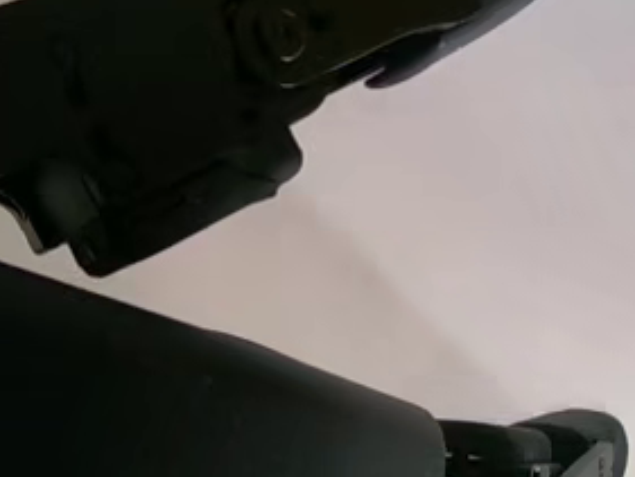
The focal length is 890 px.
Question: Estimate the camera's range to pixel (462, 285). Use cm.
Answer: around 61.3cm

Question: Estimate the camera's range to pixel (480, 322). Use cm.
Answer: around 65.2cm

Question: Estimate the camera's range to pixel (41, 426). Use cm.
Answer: around 6.0cm

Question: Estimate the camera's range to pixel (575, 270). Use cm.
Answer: around 48.5cm

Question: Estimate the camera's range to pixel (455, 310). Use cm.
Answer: around 66.3cm

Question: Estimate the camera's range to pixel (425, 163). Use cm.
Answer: around 48.5cm

